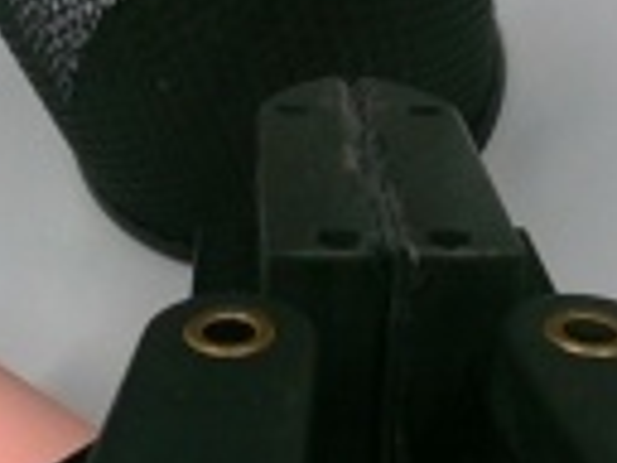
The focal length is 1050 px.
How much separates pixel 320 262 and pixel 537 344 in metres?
0.017

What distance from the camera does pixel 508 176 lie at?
188mm

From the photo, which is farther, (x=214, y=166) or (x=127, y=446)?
(x=214, y=166)

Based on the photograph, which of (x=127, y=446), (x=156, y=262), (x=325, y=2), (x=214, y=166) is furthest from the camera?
(x=156, y=262)

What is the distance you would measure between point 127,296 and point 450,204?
111mm

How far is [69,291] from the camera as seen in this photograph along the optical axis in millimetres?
191

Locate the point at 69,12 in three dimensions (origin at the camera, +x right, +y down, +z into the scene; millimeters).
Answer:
(-33, -30, 143)

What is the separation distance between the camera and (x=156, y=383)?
0.067 meters

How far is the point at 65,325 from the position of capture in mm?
188

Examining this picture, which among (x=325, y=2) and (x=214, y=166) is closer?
(x=325, y=2)

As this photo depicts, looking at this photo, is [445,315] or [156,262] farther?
[156,262]

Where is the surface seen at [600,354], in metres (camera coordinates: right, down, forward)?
(0.020, 0.008, 0.072)

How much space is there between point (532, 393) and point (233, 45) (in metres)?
0.087

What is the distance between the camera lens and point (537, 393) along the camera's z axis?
69 mm

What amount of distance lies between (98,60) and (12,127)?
7.3 centimetres

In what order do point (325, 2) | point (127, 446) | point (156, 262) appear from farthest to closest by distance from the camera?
1. point (156, 262)
2. point (325, 2)
3. point (127, 446)

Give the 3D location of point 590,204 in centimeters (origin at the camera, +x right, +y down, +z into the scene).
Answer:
(4.9, -0.5, 18.2)

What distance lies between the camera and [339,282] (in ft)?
0.265

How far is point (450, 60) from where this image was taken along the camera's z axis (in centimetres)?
16.7

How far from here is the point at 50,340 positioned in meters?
0.187

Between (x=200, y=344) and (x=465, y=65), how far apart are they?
11.2 cm

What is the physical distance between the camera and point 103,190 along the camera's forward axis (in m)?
0.188
